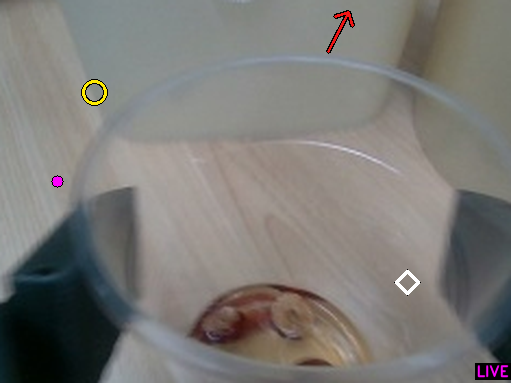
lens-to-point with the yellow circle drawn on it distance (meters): 0.204
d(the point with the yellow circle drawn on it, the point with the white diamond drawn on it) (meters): 0.149
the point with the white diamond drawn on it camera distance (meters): 0.168
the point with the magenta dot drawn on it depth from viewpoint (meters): 0.203
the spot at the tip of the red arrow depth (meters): 0.176
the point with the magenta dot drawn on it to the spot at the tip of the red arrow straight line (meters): 0.138
